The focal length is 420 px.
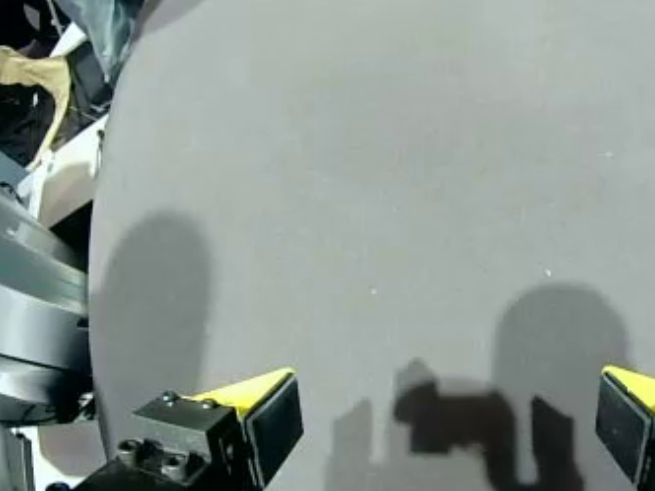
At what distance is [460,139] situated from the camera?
0.25 meters

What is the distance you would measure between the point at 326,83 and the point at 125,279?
8.78 inches

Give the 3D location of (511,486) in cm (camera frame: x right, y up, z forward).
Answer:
(8.5, -12.6, 17.4)

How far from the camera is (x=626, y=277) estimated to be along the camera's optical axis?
184mm

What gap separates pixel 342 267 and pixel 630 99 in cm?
22.2

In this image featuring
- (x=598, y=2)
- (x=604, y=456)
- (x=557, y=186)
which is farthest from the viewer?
(x=598, y=2)

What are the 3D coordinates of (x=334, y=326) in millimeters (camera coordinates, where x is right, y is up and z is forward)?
(3, -46, 239)

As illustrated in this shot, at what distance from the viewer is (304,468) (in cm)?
21.8

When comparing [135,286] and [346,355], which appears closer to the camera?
[346,355]

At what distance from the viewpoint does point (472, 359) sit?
20.4cm

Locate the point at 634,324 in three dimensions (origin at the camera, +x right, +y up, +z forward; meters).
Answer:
(0.158, -0.045, 0.175)

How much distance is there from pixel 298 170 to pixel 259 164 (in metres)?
0.04

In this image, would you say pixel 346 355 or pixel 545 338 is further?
pixel 346 355

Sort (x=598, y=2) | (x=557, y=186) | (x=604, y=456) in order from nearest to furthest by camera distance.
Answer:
1. (x=604, y=456)
2. (x=557, y=186)
3. (x=598, y=2)

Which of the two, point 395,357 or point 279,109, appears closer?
point 395,357

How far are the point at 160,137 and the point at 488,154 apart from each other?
28.5 centimetres

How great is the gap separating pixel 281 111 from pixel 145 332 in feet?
0.64

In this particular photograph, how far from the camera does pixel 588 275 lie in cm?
19.3

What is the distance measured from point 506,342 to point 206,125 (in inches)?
11.21

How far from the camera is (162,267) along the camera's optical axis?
11.96 inches

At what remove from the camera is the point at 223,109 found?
1.106ft

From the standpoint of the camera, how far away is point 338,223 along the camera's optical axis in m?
0.26

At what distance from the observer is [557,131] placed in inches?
8.90
